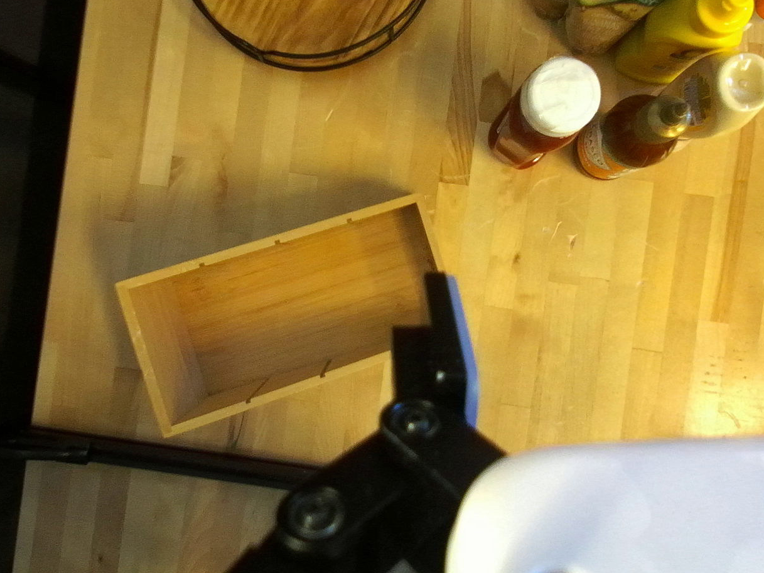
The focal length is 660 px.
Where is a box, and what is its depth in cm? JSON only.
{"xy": [258, 319], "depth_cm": 61.5}
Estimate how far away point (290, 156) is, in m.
0.623
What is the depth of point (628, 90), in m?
0.611
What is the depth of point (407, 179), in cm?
61.9
